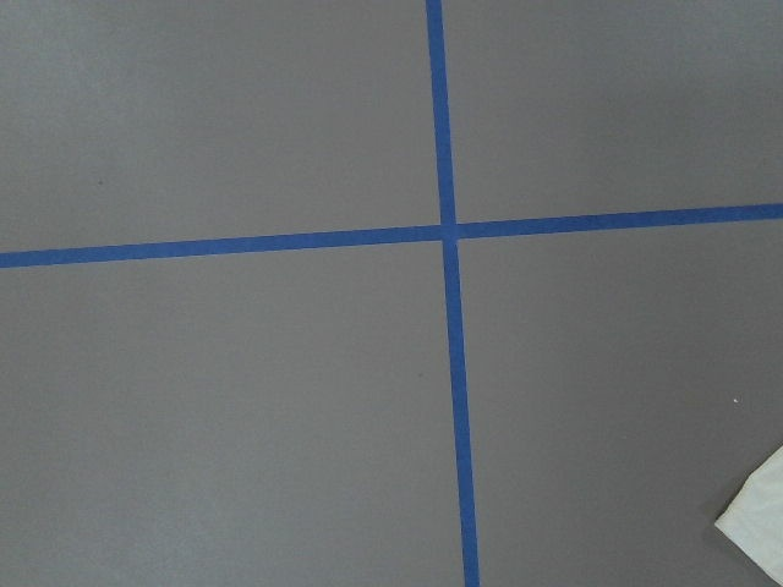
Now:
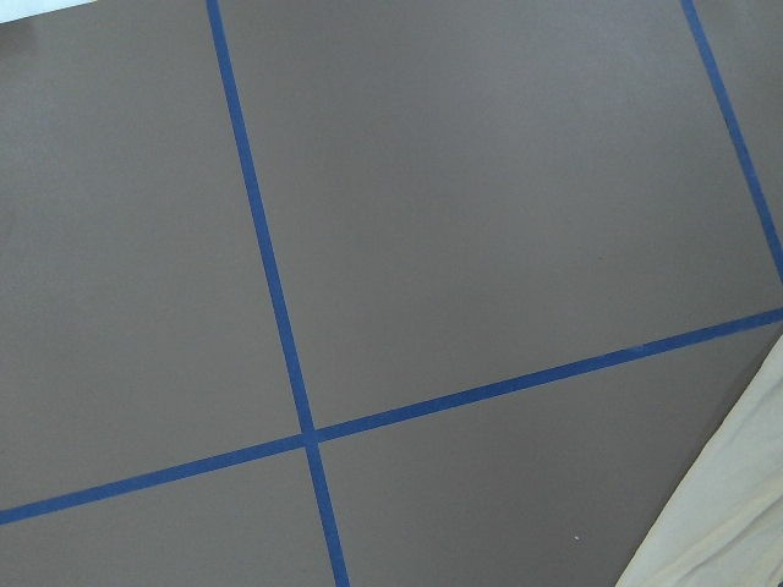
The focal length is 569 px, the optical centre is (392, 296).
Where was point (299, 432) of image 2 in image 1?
[438, 223]
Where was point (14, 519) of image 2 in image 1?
[114, 257]
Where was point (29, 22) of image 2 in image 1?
out of view
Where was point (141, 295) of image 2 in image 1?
[281, 31]
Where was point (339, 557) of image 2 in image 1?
[459, 365]
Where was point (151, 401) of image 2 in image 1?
[277, 157]
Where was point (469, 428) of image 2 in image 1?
[635, 255]
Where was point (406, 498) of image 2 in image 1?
[546, 318]
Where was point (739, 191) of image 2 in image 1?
out of view
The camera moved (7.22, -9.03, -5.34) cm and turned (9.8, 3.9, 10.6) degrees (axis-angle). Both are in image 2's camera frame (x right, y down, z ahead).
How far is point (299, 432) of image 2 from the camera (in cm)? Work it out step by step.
Match in image 1: (438, 223)
Lens distortion: small
Corrected for the turn = (438, 223) rotated by (-9.8, -3.9, -10.6) degrees = (394, 317)
Disparity in y = 317 − 432 = -115 px
Pixels from centre = 317 − 296 = 21 px
Depth = (focal length × move down − pixels from centre × move ahead) / disparity = (569 × (-9.03) − 21 × (-5.34)) / (-115) = (-5138.07 − (-112.14)) / (-115) = -5025.93 / (-115) = 43.7 cm
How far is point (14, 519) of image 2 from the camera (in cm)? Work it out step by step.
Match in image 1: (114, 257)
Lens distortion: small
Corrected for the turn = (114, 257) rotated by (-9.8, -3.9, -10.6) degrees = (68, 413)
Disparity in y = 413 − 519 = -106 px
Pixels from centre = 413 − 296 = 117 px
Depth = (focal length × move down − pixels from centre × move ahead) / disparity = (569 × (-9.03) − 117 × (-5.34)) / (-106) = (-5138.07 − (-624.78)) / (-106) = -4513.29 / (-106) = 42.6 cm
